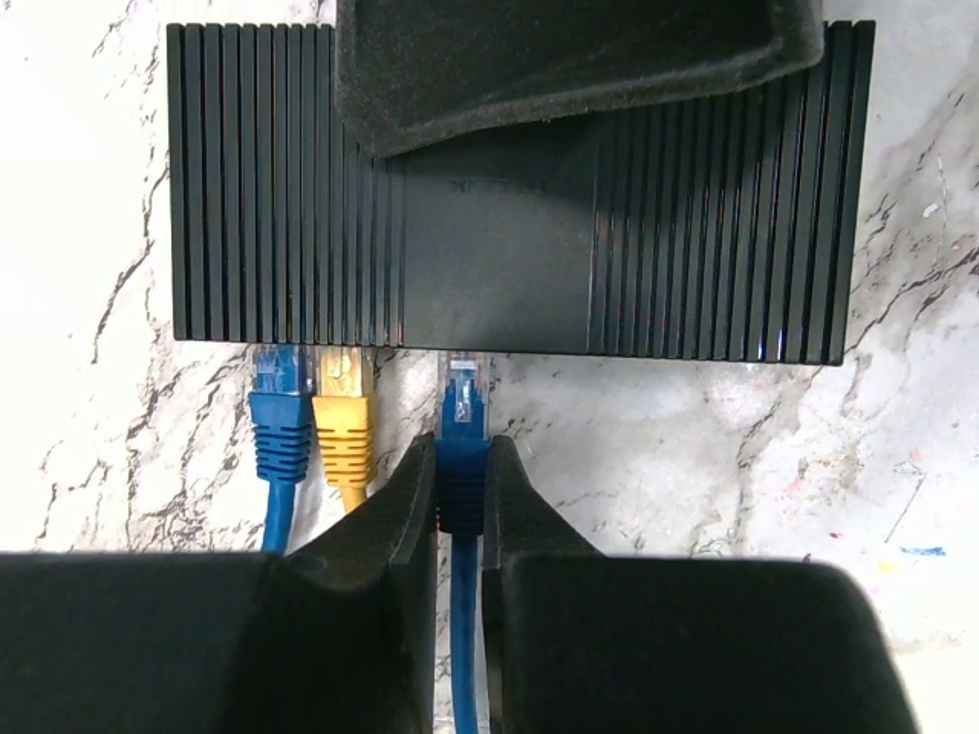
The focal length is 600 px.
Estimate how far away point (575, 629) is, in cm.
3.2
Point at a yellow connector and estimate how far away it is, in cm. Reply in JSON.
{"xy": [341, 405], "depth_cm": 13.7}
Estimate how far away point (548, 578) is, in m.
0.034
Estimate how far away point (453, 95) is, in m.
0.096
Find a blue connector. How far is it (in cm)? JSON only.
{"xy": [280, 401], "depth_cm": 13.8}
